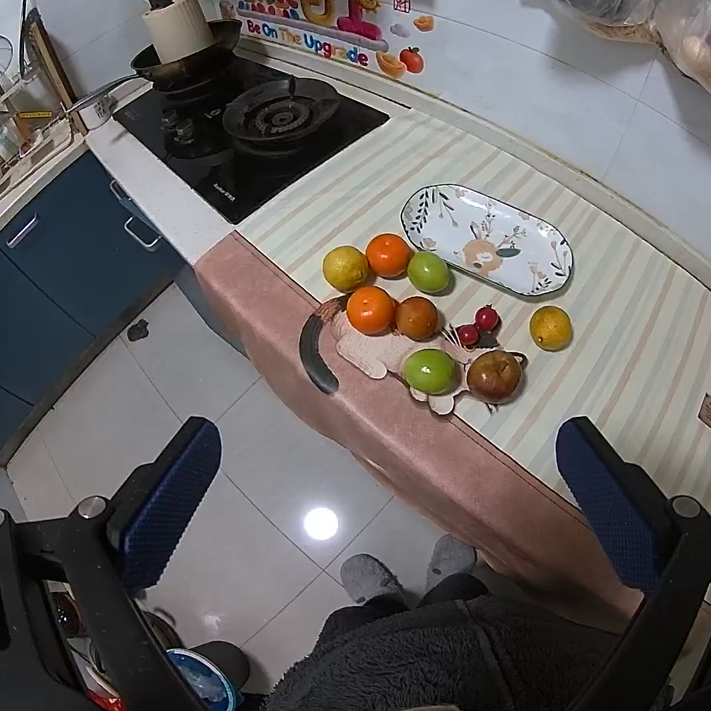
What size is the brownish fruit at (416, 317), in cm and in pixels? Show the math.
Physical size ≈ 5.6 cm
Edge pixels: (416, 296), (416, 340)
Size in pixels = 340 - 296 = 44 px
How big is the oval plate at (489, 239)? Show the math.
Physical size ≈ 27.8 cm
Edge pixels: (406, 202), (570, 274)
Size in pixels = sqrt((570 - 406)^2 + (274 - 202)^2) = 179 px
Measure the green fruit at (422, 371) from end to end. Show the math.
Physical size ≈ 6.2 cm
Edge pixels: (403, 371), (455, 371)
Size in pixels = 455 - 403 = 52 px
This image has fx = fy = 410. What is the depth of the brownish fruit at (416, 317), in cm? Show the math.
Depth = focal length * physical size / size in pixels = 410 * 5.6 / 44 = 52.2 cm
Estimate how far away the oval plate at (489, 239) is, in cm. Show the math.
Depth = focal length * physical size / size in pixels = 410 * 27.8 / 179 = 63.7 cm
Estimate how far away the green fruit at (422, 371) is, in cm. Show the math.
Depth = focal length * physical size / size in pixels = 410 * 6.2 / 52 = 48.9 cm
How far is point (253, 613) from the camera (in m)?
0.923
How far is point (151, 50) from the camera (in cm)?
83.2
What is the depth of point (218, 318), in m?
0.707
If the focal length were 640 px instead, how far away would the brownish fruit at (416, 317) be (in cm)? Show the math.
Depth = focal length * physical size / size in pixels = 640 * 5.6 / 44 = 81.5 cm
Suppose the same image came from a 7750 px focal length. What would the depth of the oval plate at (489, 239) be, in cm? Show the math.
Depth = focal length * physical size / size in pixels = 7750 * 27.8 / 179 = 1203.6 cm
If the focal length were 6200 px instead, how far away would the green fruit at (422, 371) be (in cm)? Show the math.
Depth = focal length * physical size / size in pixels = 6200 * 6.2 / 52 = 739.2 cm
